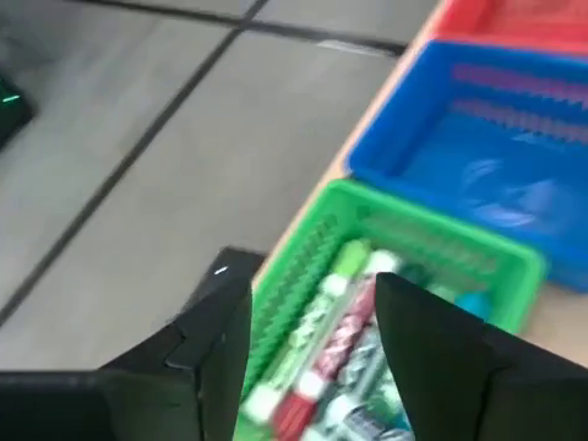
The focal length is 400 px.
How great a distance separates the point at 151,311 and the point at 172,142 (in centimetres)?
74.1

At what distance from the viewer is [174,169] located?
159.3 centimetres

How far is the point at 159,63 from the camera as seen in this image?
1.998 metres

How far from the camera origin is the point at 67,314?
141.3 centimetres

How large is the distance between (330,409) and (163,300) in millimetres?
1203

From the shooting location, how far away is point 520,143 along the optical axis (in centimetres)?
26.2

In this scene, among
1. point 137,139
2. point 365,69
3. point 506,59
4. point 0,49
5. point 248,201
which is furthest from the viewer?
point 0,49

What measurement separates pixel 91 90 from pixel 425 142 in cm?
224.2

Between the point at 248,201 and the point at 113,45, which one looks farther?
the point at 113,45

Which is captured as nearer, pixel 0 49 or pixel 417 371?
pixel 417 371

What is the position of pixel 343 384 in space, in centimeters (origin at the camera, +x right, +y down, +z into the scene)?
(2.6, 8.6, 20.9)

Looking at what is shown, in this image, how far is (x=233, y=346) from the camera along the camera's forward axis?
79 mm

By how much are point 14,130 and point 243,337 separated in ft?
8.471

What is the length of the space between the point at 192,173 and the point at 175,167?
0.337 ft

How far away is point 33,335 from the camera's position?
141.6 cm

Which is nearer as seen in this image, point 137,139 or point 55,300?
point 55,300

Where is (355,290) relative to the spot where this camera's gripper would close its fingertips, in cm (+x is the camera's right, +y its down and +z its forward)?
(2.9, 2.0, 12.0)

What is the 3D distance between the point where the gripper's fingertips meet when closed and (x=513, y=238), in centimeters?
11.7

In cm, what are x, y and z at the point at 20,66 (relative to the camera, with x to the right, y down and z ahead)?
(-173.7, -97.5, 244.2)

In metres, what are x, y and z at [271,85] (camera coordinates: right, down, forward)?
(-0.095, -0.560, 1.647)

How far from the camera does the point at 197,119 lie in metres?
1.695

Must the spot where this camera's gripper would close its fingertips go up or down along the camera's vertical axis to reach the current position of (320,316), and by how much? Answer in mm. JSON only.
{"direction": "down", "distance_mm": 35}

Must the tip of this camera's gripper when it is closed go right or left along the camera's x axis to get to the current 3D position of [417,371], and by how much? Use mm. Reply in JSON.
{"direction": "right", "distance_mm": 19}

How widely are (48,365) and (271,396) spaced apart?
1454 mm

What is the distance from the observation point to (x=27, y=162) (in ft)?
6.413

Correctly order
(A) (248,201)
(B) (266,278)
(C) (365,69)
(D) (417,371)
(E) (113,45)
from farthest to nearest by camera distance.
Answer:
(E) (113,45), (C) (365,69), (A) (248,201), (B) (266,278), (D) (417,371)

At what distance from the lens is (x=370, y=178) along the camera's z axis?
219 mm
